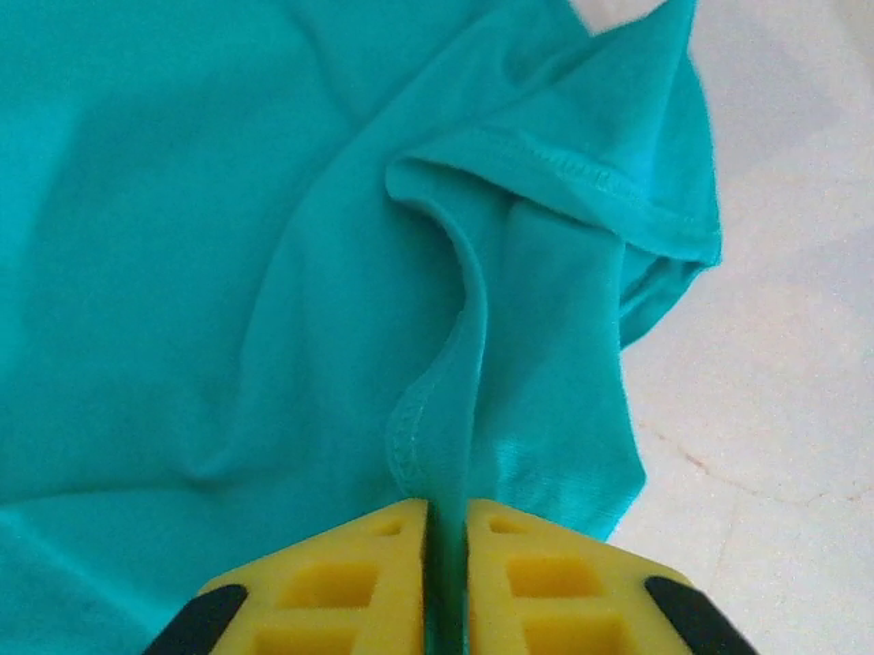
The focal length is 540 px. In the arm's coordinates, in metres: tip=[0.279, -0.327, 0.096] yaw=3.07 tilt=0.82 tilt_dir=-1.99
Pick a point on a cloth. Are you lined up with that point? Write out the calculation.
Cloth: pixel (335, 255)
Spot straight below the gripper: (446, 526)
Gap right in the picture ≈ -0.014 m
Gap up in the picture ≈ 0.077 m
Picture right, in the arm's axes = (cos(yaw), sin(yaw)) = (cos(3.07), sin(3.07)) = (-0.997, 0.072)
Picture up, in the arm's axes = (-sin(yaw), cos(yaw)) = (-0.072, -0.997)
Move = gap right × picture right + gap up × picture up = -0.014 × (-0.997, 0.072) + 0.077 × (-0.072, -0.997) = (0.008, -0.078) m
Target = tip + move = (0.279, -0.327) + (0.008, -0.078) = (0.287, -0.405) m
Distance to move = √(0.008² + (-0.078)²) = 0.078 m
Lined up (within 0.02 m)? 0.078 ≥ 0.02, so no
